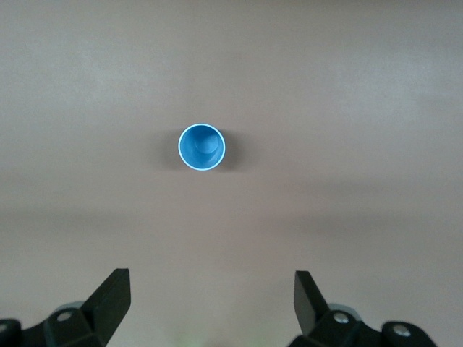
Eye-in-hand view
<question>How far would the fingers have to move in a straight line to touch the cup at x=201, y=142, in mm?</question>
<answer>422mm.</answer>
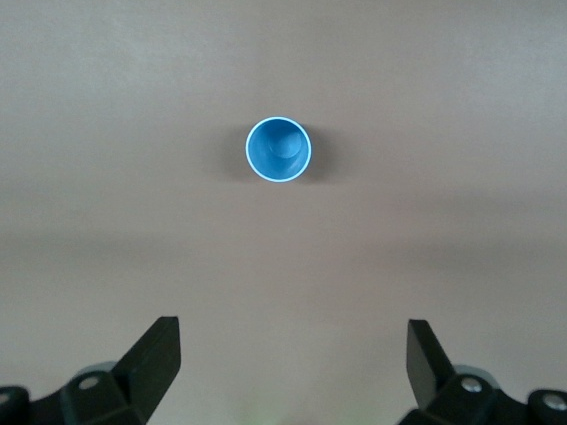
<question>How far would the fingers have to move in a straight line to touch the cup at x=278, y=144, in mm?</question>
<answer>419mm.</answer>
